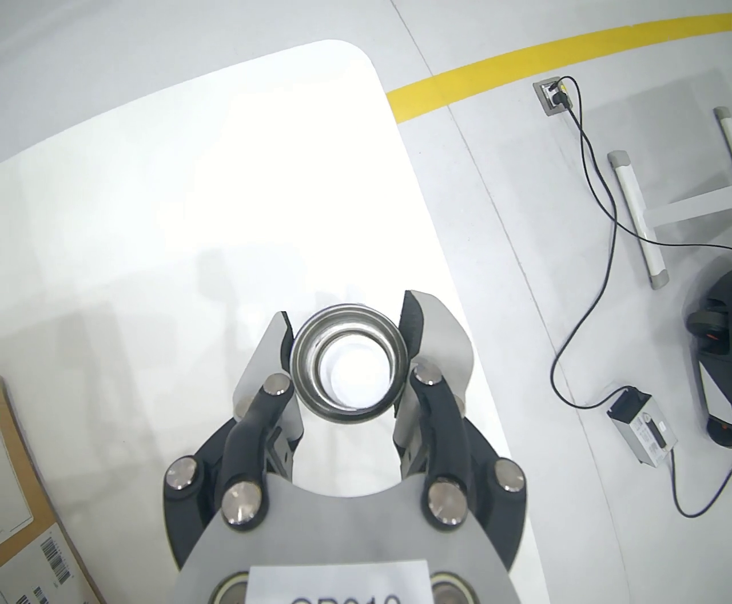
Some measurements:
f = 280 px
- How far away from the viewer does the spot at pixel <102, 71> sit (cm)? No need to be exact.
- 72 centimetres
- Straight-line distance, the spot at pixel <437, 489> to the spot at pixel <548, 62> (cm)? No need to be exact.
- 133 centimetres
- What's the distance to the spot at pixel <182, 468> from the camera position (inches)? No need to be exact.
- 3 inches
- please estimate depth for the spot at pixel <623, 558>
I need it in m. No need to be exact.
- 0.88 metres
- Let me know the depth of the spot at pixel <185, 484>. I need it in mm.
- 67 millimetres
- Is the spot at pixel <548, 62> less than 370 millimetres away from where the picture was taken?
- no
